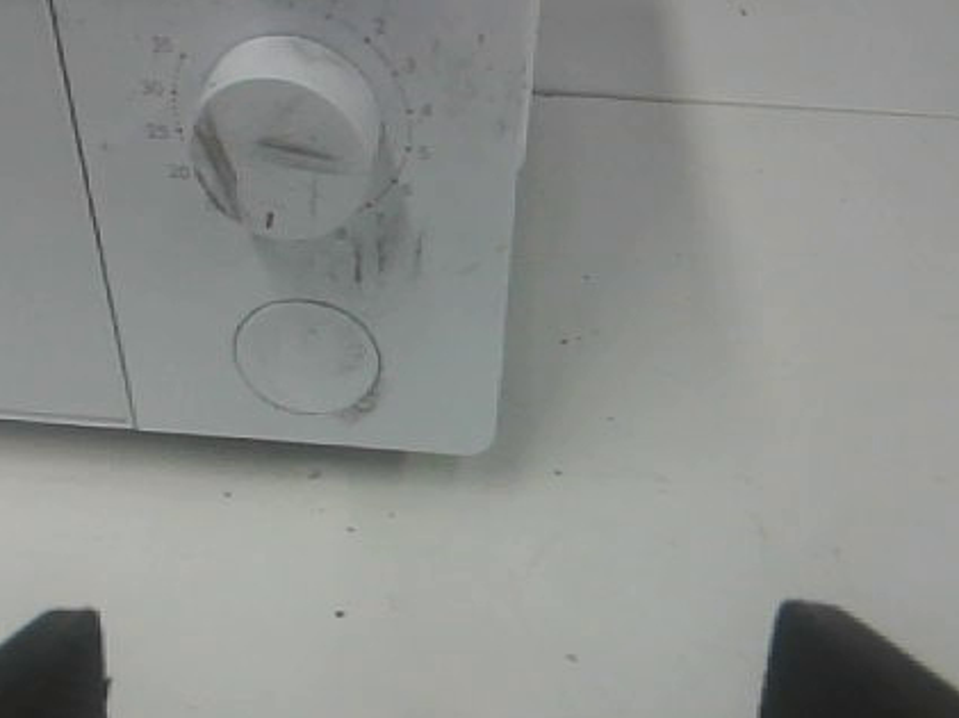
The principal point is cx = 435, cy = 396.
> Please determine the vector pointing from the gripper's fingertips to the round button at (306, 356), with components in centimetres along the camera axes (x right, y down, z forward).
(-3.1, -4.0, 15.3)
